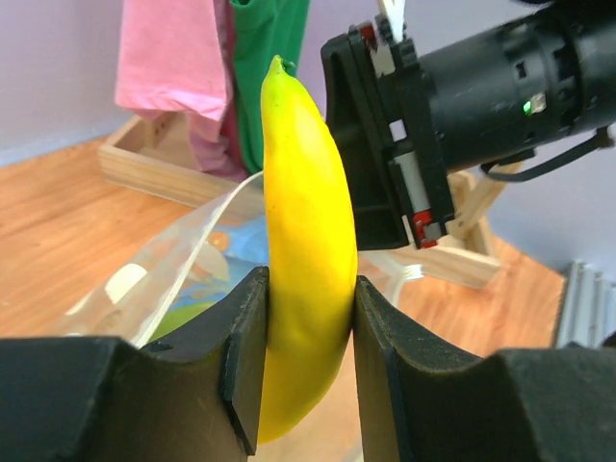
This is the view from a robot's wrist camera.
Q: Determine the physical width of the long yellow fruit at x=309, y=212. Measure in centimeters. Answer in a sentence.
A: The true width of the long yellow fruit at x=309, y=212 is 2.8 cm.
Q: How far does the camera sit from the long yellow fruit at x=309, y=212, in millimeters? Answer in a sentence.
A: Looking through the camera, the long yellow fruit at x=309, y=212 is about 112 mm away.
